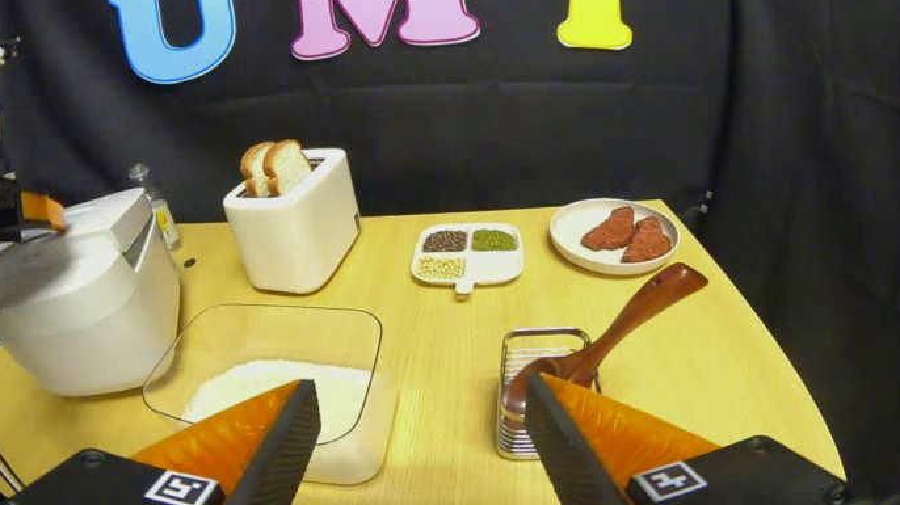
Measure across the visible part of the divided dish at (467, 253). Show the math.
Actual span ≈ 16.4 cm
Edges: (410, 260), (523, 256)
Span in pixels = √((523 − 410)² + (260 − 256)²) = 113 px
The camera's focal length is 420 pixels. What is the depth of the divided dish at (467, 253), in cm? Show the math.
Depth = focal length × actual span / span in pixels = 420 × 16.4 / 113 = 61.0 cm
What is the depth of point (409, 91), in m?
0.775
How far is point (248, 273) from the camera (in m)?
0.584
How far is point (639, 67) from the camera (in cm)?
74.3
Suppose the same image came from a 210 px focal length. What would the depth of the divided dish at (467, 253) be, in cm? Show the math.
Depth = focal length × actual span / span in pixels = 210 × 16.4 / 113 = 30.5 cm
